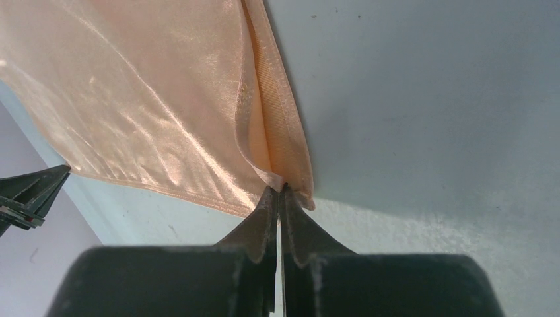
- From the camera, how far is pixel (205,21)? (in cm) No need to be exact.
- Approximately 12 centimeters.
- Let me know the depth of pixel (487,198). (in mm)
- Its depth is about 92 millimeters.
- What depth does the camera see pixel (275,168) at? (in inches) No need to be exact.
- That's 6 inches.
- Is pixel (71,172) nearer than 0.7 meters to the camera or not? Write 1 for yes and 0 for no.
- 1
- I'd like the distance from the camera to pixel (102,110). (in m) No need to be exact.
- The camera is 0.25 meters from pixel (102,110).
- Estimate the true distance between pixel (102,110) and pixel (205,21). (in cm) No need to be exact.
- About 18 centimeters, straight-line.
